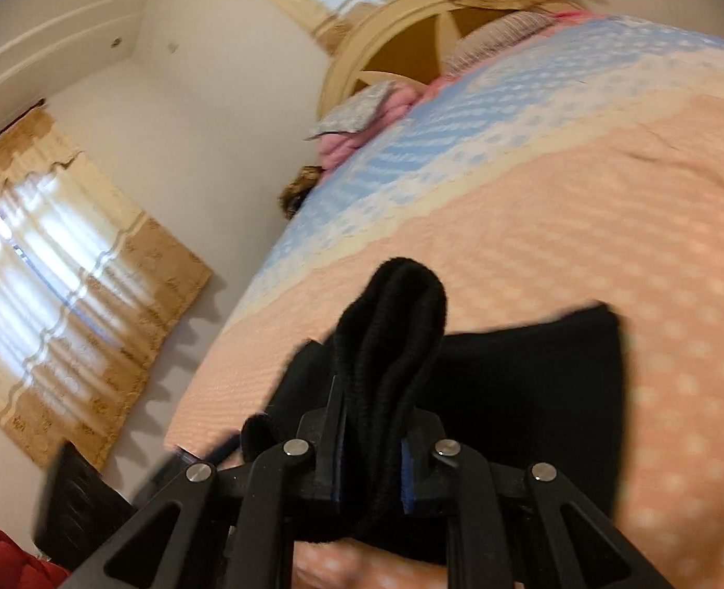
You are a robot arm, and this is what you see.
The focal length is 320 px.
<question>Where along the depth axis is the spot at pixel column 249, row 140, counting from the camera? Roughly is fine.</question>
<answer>Its depth is about 81 inches.</answer>
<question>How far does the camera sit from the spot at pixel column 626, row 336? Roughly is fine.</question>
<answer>Maybe 5 inches.</answer>
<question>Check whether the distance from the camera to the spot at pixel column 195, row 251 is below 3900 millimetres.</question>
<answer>yes</answer>
